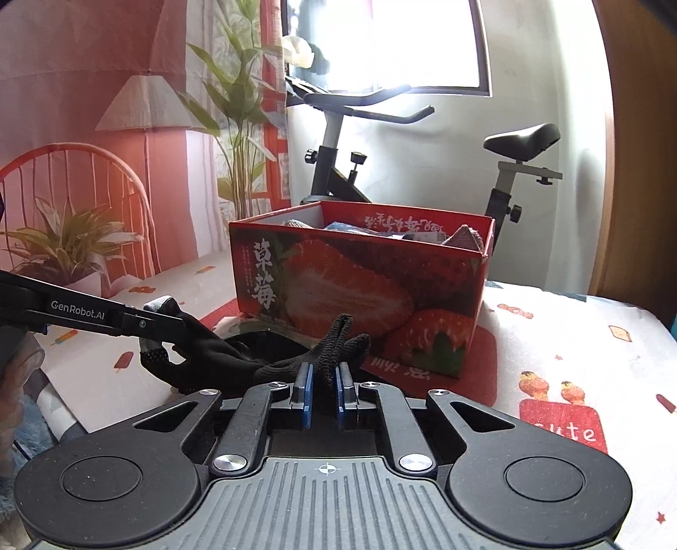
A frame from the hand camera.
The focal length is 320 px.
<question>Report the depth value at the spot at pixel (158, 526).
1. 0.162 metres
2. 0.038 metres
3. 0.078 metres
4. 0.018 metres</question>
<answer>2. 0.038 metres</answer>
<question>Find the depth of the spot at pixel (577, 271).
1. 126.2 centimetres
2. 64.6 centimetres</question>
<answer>2. 64.6 centimetres</answer>
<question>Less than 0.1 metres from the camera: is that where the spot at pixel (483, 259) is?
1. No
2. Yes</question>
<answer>1. No</answer>
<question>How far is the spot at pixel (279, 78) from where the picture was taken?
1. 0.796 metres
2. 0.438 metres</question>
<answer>1. 0.796 metres</answer>
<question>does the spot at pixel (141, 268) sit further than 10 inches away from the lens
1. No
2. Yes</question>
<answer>2. Yes</answer>
